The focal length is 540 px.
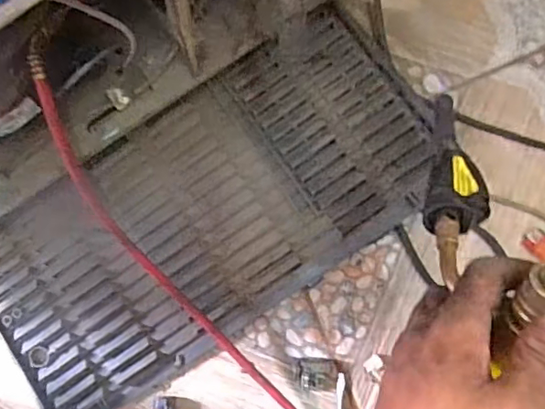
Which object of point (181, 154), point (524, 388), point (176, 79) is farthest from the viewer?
point (181, 154)

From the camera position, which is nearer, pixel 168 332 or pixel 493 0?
pixel 168 332

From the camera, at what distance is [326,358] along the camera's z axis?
606mm

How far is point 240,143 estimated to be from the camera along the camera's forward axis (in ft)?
2.087

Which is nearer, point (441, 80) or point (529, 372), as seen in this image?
point (529, 372)

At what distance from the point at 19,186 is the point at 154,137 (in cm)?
16.7

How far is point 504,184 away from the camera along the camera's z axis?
2.160ft

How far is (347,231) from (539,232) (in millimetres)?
205

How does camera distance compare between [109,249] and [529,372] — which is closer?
[529,372]

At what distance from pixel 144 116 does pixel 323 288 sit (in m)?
0.276

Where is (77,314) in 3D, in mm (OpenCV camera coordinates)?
(-228, 127, 598)

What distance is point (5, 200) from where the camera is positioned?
54.8 cm

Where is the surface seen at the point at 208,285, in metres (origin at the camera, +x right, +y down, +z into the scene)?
(-0.073, 0.091, 0.605)

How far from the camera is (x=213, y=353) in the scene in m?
0.611

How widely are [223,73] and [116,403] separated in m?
0.400

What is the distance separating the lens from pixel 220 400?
1.992 feet

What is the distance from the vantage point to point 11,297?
59.9 centimetres

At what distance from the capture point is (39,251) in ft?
2.034

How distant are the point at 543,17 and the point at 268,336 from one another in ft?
1.562

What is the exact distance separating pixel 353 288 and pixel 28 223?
0.392 m

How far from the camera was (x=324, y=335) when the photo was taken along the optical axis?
2.046ft

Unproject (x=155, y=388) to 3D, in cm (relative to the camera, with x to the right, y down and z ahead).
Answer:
(-13.5, 21.4, 60.0)

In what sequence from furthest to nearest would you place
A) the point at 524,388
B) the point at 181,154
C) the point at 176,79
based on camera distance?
1. the point at 181,154
2. the point at 176,79
3. the point at 524,388
